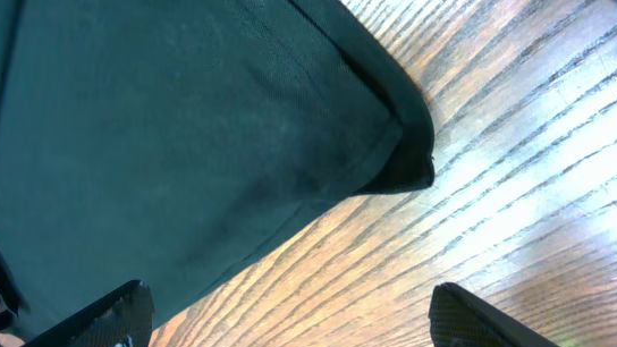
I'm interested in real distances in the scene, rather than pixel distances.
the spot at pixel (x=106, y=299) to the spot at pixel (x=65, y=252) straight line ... 281 mm.
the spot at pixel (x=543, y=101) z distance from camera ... 128 mm.
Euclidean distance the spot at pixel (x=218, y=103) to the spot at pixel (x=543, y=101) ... 130 mm.
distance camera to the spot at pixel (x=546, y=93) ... 126 mm.
